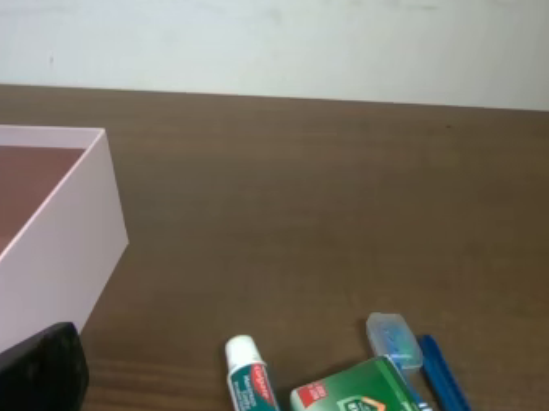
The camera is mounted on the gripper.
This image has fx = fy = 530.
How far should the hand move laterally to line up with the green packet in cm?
0.7 to the right
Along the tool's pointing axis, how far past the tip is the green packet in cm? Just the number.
9.9
